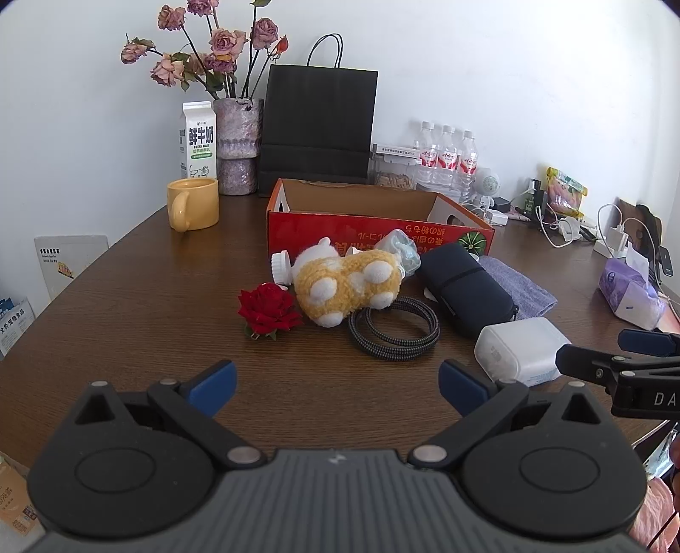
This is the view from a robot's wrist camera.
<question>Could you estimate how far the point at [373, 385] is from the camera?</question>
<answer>The camera is separated from the point at [373, 385] by 25 cm.</answer>
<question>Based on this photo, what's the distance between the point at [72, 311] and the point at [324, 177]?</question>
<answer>The point at [72, 311] and the point at [324, 177] sit about 60 cm from each other.</answer>
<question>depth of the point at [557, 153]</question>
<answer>The point at [557, 153] is at a depth of 81 cm.</answer>
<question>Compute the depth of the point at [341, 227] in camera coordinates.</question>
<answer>Judging by eye, the point at [341, 227] is 41 cm from the camera.</answer>
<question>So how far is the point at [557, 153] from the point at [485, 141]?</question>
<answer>The estimated distance from the point at [485, 141] to the point at [557, 153] is 30 cm.</answer>
